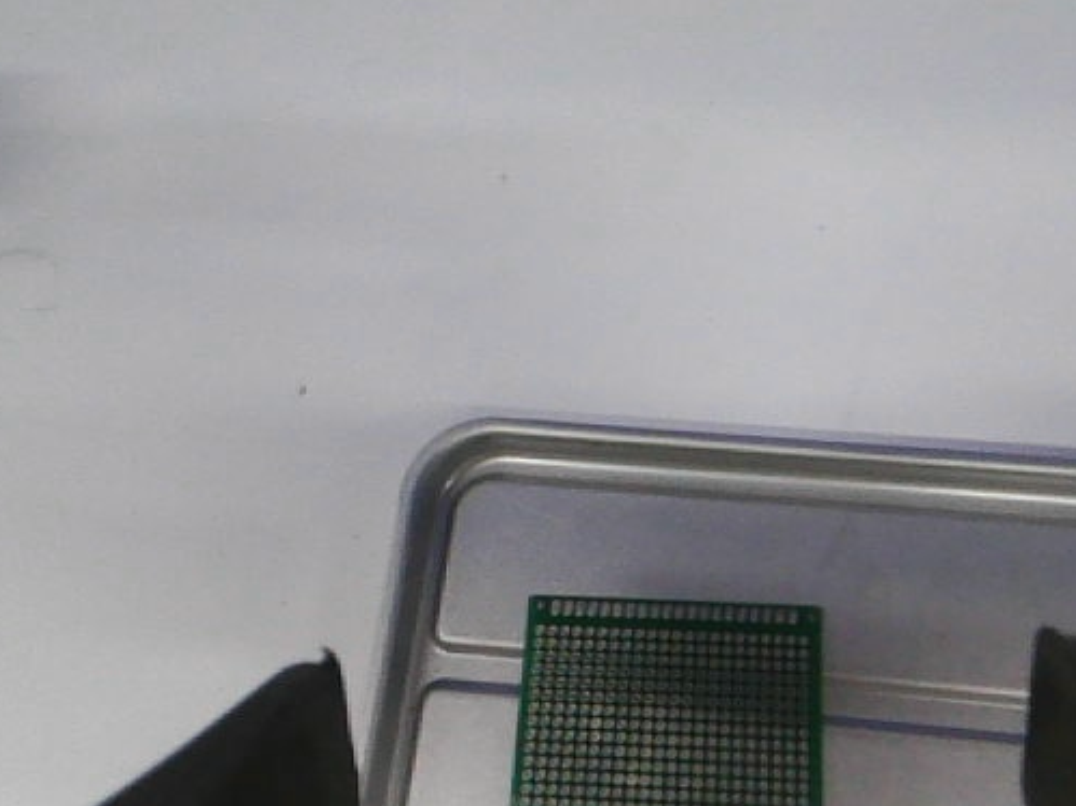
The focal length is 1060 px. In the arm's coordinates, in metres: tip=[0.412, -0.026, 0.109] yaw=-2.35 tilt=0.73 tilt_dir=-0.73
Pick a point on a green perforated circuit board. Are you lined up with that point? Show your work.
Green perforated circuit board: pixel (667, 776)
Going straight down, the gripper lands at: (717, 784)
Offset right in the picture ~ -0.010 m
Offset up in the picture ~ 0.001 m
Picture right, in the arm's axes = (cos(yaw), sin(yaw)) = (cos(-2.35), sin(-2.35)) = (-0.703, -0.711)
Picture up, in the arm's axes = (-sin(yaw), cos(yaw)) = (0.711, -0.703)
Move = offset right * picture right + offset up * picture up = -0.010 * (-0.703, -0.711) + 0.001 * (0.711, -0.703) = (0.008, 0.006) m
Goal = tip + move = (0.412, -0.026) + (0.008, 0.006) = (0.420, -0.020) m
Length of the move = sqrt(0.008**2 + 0.006**2) = 0.010 m
Lined up (within 0.02 m)? 0.010 < 0.02, so yes
